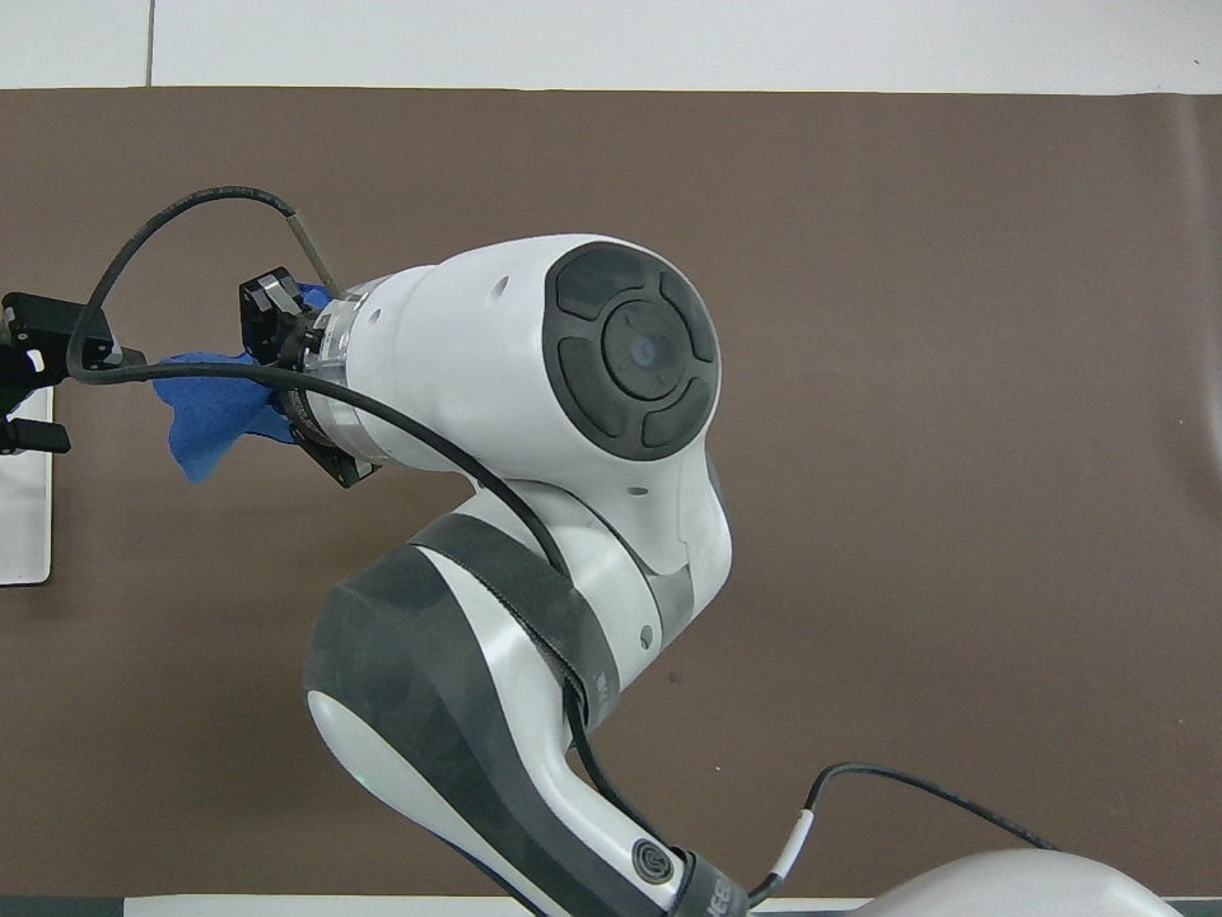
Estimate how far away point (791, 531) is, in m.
0.849
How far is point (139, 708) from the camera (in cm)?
82.1
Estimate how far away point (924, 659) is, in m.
0.839
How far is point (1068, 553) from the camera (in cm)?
84.5
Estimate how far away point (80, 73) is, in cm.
90.8
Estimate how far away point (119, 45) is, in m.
0.910
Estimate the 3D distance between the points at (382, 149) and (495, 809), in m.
0.759
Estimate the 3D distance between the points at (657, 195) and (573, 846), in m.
0.734
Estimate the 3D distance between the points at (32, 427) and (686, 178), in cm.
64.0
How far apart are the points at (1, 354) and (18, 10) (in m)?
0.627
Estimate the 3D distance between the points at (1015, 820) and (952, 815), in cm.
9.1
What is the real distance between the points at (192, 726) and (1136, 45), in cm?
118.0
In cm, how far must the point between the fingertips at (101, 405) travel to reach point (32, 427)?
4.9
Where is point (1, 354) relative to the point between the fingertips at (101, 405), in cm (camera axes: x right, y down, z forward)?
-1.0, -2.3, -9.9
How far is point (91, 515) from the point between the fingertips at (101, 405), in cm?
28.8
